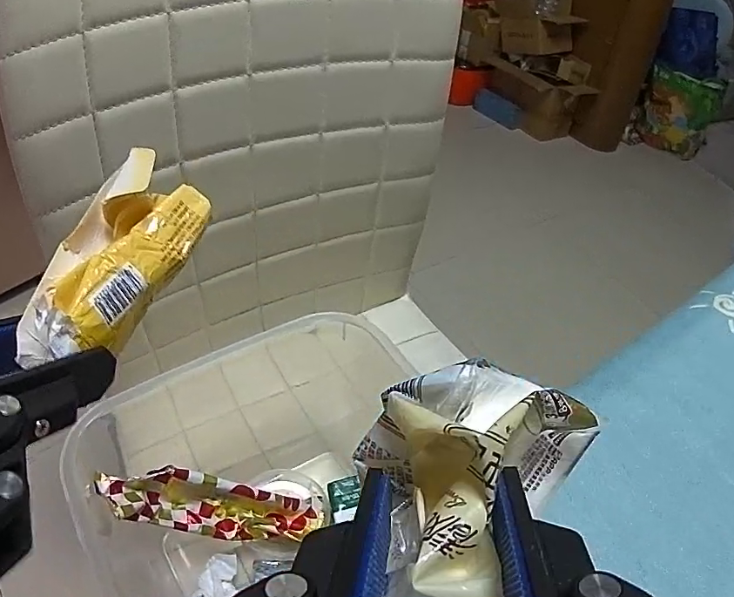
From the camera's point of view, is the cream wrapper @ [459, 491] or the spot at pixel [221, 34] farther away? spot at pixel [221, 34]
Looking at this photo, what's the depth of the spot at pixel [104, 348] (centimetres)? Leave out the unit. 15.2
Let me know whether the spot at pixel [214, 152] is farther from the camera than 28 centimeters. Yes.
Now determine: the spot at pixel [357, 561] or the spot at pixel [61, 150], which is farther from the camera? spot at pixel [61, 150]
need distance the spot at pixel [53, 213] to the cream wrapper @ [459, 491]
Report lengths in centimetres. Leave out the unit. 38.3
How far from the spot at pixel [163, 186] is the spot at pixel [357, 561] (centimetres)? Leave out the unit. 39.6
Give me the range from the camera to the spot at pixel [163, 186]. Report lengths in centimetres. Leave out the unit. 41.3
